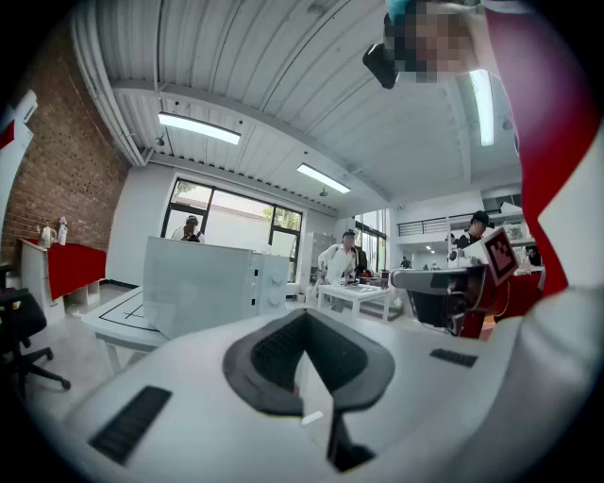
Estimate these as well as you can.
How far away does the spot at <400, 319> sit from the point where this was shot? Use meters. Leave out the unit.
2.28
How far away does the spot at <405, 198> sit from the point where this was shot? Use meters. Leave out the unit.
2.97
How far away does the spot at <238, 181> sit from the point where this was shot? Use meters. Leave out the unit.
3.09
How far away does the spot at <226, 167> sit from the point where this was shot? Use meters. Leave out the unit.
2.83
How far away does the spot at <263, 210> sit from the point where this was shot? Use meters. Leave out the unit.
3.78
